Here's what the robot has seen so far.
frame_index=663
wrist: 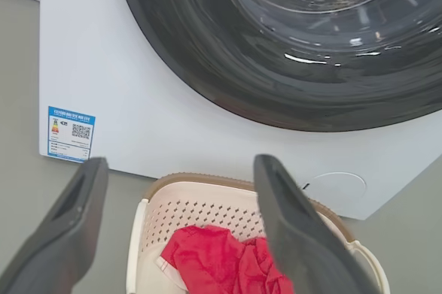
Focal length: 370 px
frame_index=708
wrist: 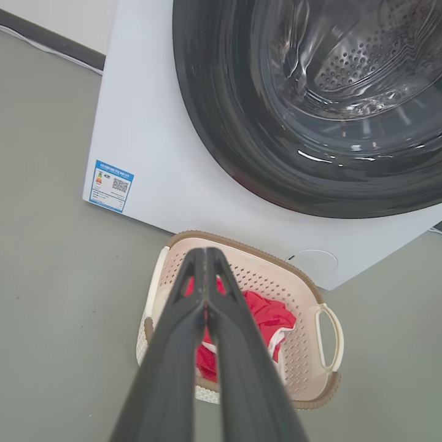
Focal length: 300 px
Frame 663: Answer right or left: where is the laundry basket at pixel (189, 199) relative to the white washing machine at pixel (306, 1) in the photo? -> left
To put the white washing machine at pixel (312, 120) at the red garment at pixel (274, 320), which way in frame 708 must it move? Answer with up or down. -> down
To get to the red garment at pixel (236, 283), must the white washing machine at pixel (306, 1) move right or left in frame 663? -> left
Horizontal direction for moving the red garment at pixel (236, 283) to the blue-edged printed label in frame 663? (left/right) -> left
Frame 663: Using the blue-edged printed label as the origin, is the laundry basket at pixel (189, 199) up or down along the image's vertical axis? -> down
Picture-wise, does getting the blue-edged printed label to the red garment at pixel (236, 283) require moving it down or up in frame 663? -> down
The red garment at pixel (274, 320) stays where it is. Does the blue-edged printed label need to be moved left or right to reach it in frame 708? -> right
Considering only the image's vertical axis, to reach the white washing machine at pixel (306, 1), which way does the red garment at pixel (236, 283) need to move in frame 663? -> up
